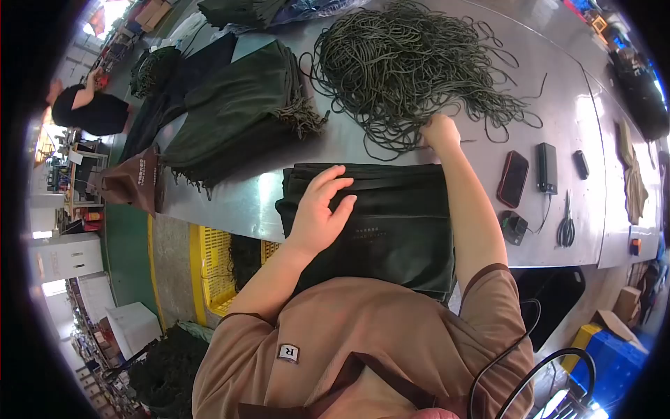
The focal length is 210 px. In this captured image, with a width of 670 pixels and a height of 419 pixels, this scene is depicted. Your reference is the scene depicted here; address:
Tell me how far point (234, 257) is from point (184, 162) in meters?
0.918

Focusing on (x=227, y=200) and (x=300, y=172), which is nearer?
(x=300, y=172)

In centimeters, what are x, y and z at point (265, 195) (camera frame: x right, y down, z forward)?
(-23.8, -3.5, 53.9)

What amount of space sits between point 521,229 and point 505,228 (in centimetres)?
5.4

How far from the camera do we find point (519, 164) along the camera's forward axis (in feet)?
1.499

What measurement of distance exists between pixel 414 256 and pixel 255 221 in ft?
1.347

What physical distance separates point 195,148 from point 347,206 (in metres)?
0.380

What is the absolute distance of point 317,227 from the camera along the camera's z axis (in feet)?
1.051

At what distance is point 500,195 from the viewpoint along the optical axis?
46.9cm

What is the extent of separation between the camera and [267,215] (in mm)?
536

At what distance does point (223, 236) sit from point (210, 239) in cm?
12.3

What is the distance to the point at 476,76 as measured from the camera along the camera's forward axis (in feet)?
1.508

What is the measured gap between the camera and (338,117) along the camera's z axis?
20.06 inches

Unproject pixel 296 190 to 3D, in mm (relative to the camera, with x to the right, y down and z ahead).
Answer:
(-116, -35, 418)

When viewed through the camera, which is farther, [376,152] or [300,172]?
[376,152]

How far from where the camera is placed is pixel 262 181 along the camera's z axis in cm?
54.4

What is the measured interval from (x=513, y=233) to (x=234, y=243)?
4.340 feet

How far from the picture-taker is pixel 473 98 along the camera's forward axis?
469 millimetres

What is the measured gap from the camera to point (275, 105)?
0.356 meters

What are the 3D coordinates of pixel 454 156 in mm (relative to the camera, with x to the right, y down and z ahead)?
(188, -97, 360)
